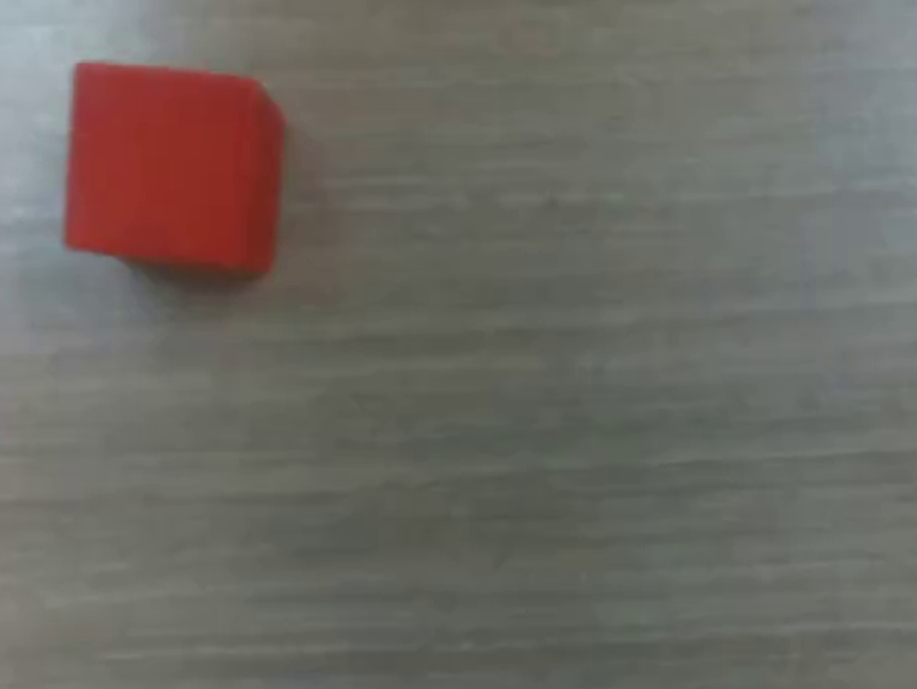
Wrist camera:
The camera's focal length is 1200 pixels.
**Question:** The red cube at pixel (176,149) is how far from the camera?
**Answer:** approx. 6.6in

**Question:** What's the actual width across the red cube at pixel (176,149)?
**Answer:** approx. 1.2in

